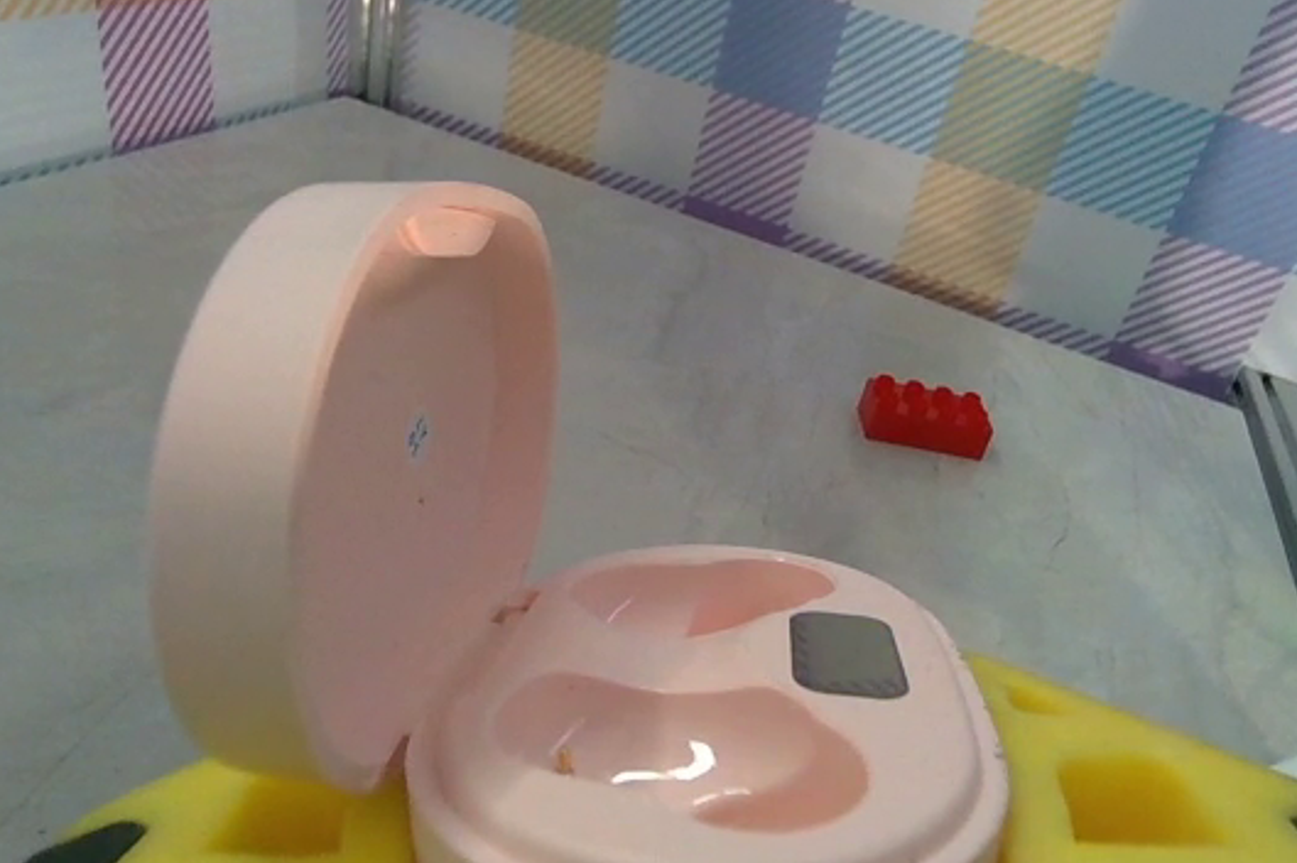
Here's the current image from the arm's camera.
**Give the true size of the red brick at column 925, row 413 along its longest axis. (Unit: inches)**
2.7 inches

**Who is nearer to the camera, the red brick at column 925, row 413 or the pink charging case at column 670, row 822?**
the pink charging case

